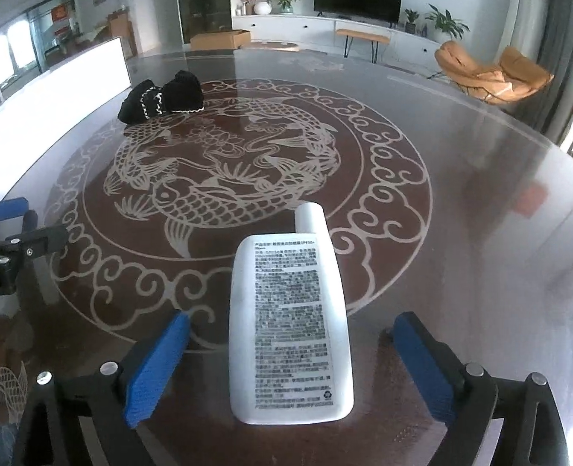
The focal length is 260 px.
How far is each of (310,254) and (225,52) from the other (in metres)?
0.517

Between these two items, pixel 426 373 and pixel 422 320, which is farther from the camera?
pixel 422 320

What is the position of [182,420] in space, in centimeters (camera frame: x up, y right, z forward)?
(-8.1, -4.5, 8.6)

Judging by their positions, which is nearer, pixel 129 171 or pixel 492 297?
pixel 492 297

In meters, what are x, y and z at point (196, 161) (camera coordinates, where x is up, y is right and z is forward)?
(0.056, -0.071, 0.193)

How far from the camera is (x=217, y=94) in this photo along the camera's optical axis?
0.914ft

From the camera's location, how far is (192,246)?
0.468 feet

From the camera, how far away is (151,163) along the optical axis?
193mm

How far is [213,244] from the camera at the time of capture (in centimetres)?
14.4

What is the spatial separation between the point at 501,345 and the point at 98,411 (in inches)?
7.14

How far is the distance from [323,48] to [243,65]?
252.1 centimetres

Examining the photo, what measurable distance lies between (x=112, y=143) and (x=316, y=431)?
0.981 ft

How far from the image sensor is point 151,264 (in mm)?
135

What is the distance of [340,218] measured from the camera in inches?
6.13

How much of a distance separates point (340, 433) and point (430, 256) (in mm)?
109

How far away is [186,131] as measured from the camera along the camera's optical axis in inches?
8.81

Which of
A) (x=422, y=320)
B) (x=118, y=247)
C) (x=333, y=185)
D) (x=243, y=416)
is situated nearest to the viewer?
(x=243, y=416)

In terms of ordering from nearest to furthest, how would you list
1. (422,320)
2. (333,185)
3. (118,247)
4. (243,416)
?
(243,416), (422,320), (118,247), (333,185)

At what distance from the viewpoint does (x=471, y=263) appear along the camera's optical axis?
13.5 centimetres

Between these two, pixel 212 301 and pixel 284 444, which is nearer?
pixel 284 444

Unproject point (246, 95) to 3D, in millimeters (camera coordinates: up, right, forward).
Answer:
(159, -46, 272)

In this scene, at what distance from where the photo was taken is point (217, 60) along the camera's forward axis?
1.308 feet

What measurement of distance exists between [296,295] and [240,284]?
0.023 metres
